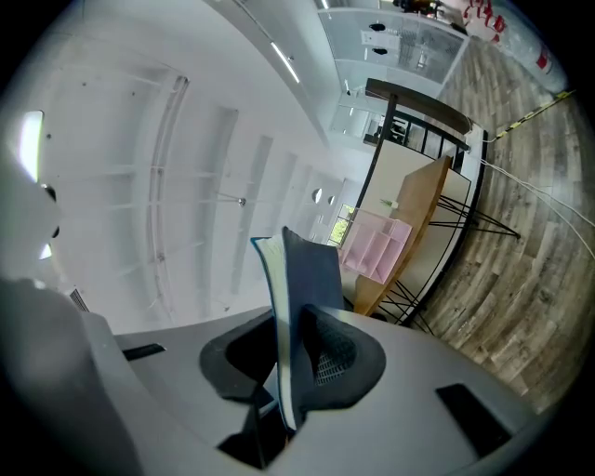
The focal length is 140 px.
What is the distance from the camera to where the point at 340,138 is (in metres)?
3.116

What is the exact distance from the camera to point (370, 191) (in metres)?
1.057
